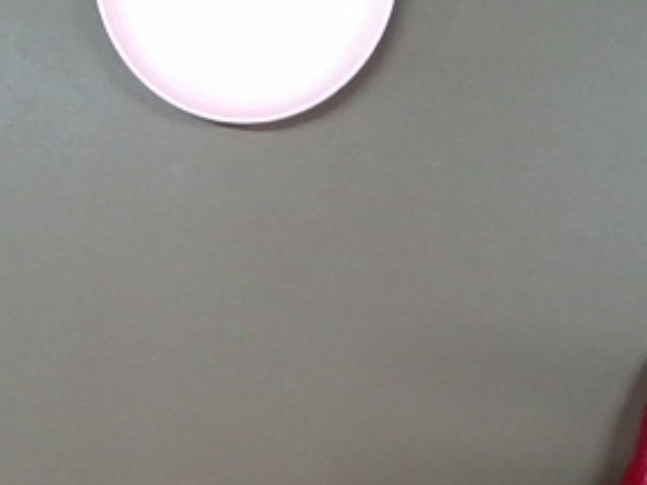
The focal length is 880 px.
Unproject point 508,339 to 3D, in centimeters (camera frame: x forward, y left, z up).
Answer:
(63.2, -13.2, -7.1)

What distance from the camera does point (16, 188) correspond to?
61.1 cm

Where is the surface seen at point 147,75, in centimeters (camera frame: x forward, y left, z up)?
(58.8, 11.7, 10.9)

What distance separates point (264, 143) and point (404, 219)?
0.363ft

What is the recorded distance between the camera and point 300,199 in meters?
0.62

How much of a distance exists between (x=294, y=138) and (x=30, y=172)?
0.610ft

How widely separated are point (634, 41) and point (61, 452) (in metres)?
0.49

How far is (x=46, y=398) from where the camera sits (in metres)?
0.62

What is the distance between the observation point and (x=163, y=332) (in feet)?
2.04

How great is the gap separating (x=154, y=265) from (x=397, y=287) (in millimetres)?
173

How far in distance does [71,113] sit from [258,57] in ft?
0.44

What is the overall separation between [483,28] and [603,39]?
0.08 metres

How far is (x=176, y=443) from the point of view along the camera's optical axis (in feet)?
2.05

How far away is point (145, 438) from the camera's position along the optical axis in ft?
2.05

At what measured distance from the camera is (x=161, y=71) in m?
0.59

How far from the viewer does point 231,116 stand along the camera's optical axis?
0.59 meters

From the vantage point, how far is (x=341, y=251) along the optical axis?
0.62 m

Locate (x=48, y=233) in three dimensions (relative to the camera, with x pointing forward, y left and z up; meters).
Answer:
(0.614, 0.195, 0.006)
